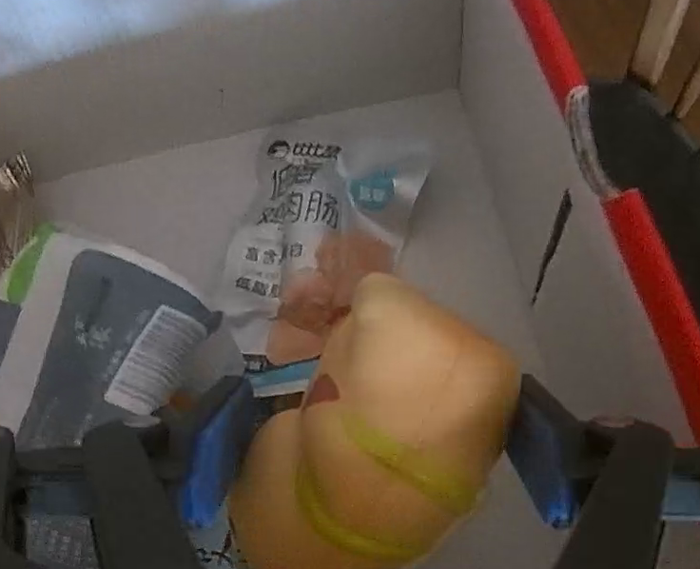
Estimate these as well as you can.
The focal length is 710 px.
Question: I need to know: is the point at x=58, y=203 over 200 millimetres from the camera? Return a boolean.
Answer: true

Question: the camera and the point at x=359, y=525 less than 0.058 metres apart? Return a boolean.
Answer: false

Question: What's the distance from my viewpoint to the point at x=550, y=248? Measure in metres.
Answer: 0.194

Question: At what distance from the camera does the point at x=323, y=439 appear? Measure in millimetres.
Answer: 120

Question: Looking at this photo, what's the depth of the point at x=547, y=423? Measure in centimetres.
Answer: 10.8

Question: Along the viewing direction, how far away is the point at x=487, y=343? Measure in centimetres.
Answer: 12.4

